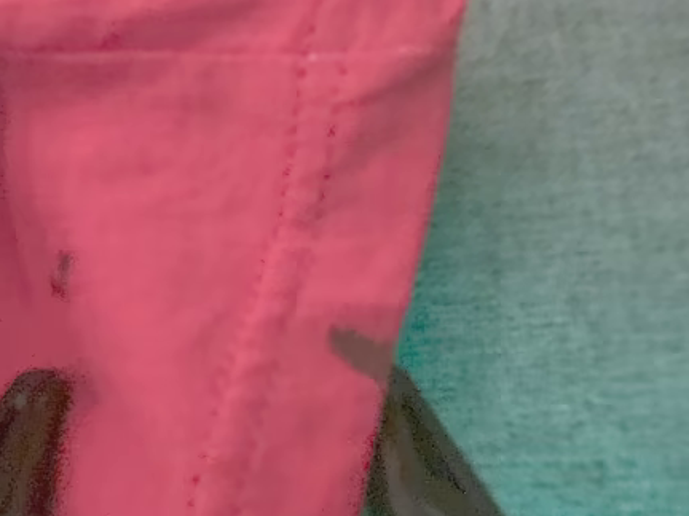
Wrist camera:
**Question:** What depth would a depth sensor at the camera report for the spot at pixel (654, 148) (centimeters)? Roughly is fine. Just the number.
**Answer:** 11

**Question:** Is distance camera to the spot at pixel (389, 285) smaller than 4 centimeters?
**Answer:** nope

**Question:** Compute the depth of the spot at pixel (335, 250) in camera coordinates. Report lengths in centimeters. Roughly is fine. Just the number.
**Answer:** 9

**Question:** Please report the distance between the lens and the spot at pixel (374, 252). Report lengths in centimeters. Roughly is fine. Just the number.
**Answer:** 9

**Question:** For this image, is the spot at pixel (619, 497) less than 14 centimeters away from the camera?
**Answer:** yep

**Question:** I'd like the distance from the camera to the spot at pixel (69, 230). Report lengths in centimeters. Roughly is fine. Just the number.
**Answer:** 10

**Question:** How far is the spot at pixel (120, 77) from me, looking through this camera (centimeters)? Roughly is fine. Just the number.
**Answer:** 10

